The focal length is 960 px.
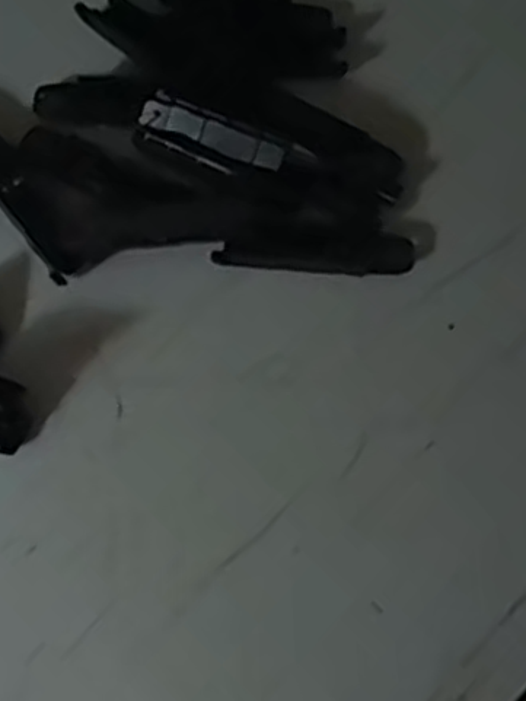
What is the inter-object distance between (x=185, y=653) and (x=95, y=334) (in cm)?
9.9

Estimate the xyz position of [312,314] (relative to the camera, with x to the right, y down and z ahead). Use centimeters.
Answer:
(1.6, -1.2, 31.2)

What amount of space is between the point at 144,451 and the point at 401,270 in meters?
0.10

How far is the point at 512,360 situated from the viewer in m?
0.32

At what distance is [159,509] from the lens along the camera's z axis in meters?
0.29

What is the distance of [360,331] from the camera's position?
1.027 feet

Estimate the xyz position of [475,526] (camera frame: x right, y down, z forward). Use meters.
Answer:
(0.063, 0.052, 0.297)

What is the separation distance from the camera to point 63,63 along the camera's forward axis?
34.2 cm

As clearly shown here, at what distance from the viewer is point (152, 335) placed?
30.8 centimetres

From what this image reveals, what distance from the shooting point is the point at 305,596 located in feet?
0.95

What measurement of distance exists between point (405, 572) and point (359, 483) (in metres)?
0.03

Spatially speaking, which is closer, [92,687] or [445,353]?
[92,687]

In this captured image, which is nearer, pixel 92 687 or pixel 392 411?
pixel 92 687

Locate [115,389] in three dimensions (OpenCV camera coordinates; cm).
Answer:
(-4.6, 1.2, 30.4)

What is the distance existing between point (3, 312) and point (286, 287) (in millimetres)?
92

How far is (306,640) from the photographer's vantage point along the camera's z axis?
28.5cm

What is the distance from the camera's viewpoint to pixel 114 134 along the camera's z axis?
1.067 feet

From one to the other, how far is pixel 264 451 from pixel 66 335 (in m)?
0.07

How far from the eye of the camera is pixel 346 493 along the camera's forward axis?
0.981 ft

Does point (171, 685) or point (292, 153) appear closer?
point (171, 685)
